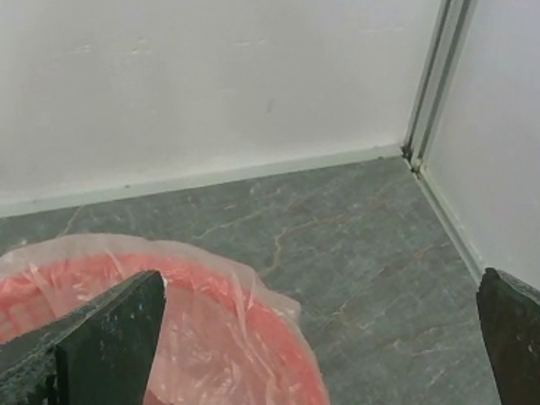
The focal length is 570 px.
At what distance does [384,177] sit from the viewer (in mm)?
743

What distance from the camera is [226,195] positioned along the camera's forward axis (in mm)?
713

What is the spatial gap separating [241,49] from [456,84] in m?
0.272

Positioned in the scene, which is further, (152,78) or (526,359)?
(152,78)

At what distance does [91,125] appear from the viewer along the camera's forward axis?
662mm

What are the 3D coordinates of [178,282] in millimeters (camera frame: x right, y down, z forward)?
(-57, 51, 363)

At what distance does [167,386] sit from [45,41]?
0.376 meters

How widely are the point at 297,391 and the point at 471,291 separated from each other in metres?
0.374

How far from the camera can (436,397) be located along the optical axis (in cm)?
53.4

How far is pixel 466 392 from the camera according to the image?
1.762 feet

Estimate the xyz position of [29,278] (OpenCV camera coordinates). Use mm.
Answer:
(-145, 46, 357)

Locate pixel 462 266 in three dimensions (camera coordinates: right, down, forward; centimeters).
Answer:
(22.5, 7.5, 64.2)

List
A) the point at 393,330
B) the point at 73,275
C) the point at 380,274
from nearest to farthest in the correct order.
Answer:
the point at 73,275, the point at 393,330, the point at 380,274

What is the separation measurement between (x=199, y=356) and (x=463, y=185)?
46.6 centimetres

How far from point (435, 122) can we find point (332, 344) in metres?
0.353

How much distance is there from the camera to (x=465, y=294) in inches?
24.26

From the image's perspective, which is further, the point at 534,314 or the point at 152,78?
the point at 152,78

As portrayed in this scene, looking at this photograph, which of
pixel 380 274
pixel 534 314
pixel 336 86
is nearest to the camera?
pixel 534 314

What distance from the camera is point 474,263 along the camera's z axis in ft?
2.164

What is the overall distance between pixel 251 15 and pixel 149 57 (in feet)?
0.382

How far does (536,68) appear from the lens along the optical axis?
0.546 m

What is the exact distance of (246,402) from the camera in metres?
0.360
